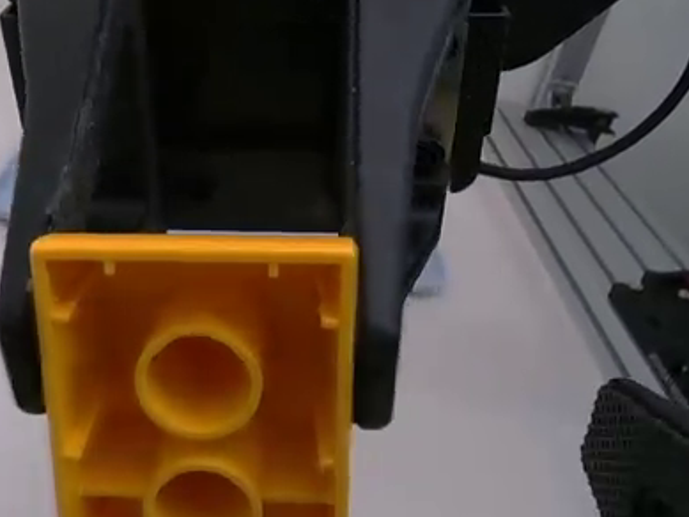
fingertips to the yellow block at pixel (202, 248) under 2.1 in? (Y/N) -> Y
